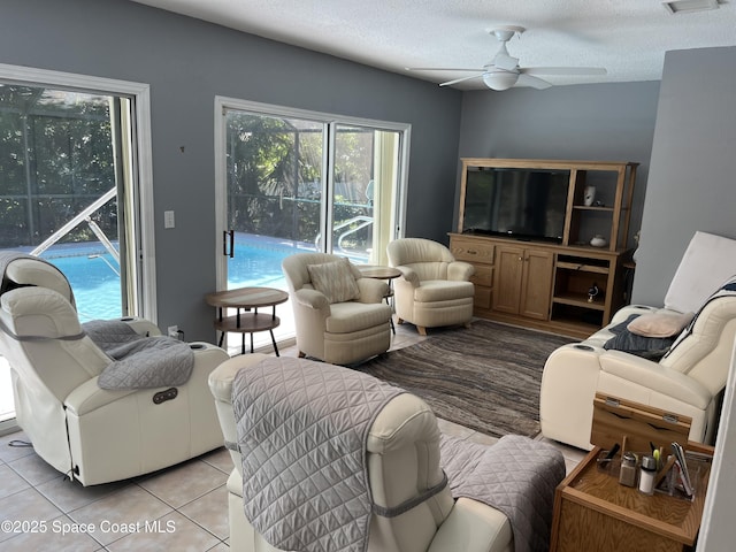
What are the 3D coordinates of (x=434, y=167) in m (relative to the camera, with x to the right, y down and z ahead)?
(0.77, -1.27, 6.70)

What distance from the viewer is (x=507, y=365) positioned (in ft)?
15.8

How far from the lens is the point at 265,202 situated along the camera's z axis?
492 centimetres

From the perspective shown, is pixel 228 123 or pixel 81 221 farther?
pixel 228 123

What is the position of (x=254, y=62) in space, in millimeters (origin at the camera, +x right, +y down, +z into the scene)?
(-883, -1663, 4461)

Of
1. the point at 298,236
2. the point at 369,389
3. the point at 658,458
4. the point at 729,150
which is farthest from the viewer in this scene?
the point at 298,236

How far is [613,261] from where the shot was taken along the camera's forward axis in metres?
5.41

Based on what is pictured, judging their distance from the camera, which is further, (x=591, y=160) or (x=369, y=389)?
(x=591, y=160)

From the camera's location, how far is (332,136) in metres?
5.32

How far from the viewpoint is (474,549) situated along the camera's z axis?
1.62 meters

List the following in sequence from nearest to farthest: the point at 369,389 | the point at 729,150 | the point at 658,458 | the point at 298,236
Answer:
1. the point at 369,389
2. the point at 658,458
3. the point at 729,150
4. the point at 298,236

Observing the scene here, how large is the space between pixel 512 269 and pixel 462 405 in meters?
2.47

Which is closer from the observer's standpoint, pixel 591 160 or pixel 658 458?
pixel 658 458

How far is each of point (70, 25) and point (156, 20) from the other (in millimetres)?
588

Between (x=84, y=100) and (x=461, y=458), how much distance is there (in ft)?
10.3

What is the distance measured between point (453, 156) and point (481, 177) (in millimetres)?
817

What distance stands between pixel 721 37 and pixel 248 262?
3.91 m

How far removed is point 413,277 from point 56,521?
3.60m

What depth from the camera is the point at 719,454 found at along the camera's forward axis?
0.90 metres

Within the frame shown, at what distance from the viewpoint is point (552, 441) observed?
3.49 metres

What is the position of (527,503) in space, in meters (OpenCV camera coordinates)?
(0.51, 0.72, 1.82)

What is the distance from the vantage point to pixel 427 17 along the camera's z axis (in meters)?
3.73

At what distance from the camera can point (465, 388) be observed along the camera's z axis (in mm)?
4250
